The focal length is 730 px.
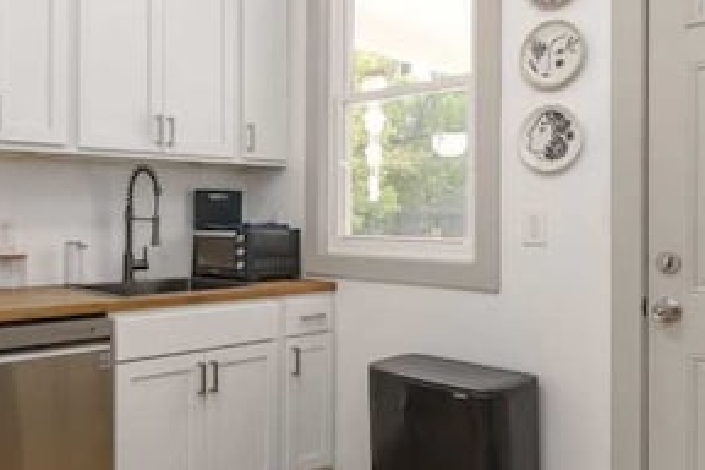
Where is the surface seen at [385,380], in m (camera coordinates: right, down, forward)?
(0.10, 0.52, 2.62)

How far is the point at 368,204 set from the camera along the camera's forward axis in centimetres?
322

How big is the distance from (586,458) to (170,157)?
1.89 meters

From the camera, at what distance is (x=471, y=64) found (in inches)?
111

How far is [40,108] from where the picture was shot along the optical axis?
255cm

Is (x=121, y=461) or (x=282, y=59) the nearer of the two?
(x=121, y=461)

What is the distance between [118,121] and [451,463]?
69.0 inches

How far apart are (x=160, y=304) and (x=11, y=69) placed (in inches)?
39.3

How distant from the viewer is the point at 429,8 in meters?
3.01

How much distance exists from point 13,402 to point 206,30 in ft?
5.71

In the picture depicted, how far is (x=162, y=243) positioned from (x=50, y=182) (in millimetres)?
609

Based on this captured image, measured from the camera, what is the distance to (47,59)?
2561mm

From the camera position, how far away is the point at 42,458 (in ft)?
7.18

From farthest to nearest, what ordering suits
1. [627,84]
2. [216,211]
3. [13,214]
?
[216,211] > [13,214] > [627,84]

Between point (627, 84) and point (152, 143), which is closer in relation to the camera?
point (627, 84)

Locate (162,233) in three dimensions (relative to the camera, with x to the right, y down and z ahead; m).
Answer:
(-0.90, -0.01, 3.32)

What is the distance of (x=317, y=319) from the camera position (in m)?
3.13

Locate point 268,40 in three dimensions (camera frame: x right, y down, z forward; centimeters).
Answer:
(-41, -90, 333)

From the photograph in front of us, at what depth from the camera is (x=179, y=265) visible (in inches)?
133

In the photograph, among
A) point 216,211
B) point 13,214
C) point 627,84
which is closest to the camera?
point 627,84

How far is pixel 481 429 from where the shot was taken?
2.34 meters

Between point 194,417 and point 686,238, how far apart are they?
1749 millimetres

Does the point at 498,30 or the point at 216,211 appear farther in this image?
the point at 216,211
